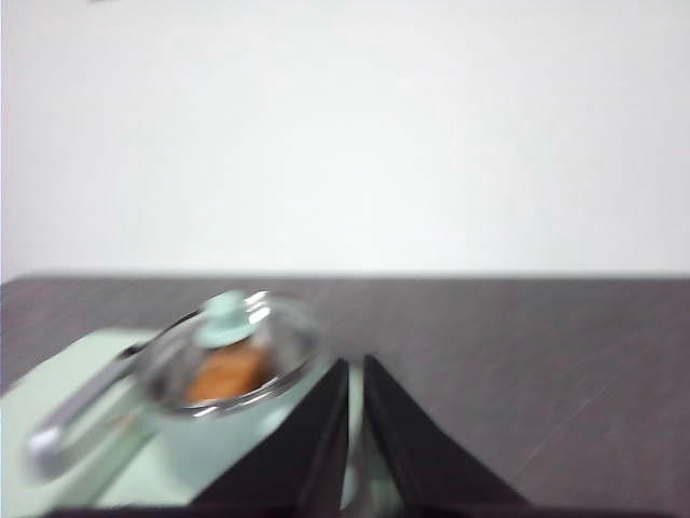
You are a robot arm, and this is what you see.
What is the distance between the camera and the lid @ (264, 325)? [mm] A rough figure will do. 461
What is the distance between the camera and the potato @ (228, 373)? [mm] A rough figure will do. 401
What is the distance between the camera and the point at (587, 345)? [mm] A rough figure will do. 597
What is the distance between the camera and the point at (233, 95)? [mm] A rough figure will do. 770
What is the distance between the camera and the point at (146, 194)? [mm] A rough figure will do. 885
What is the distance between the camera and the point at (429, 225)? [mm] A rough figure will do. 782
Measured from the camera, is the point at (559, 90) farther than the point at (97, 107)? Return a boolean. false
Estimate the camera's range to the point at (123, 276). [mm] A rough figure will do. 956
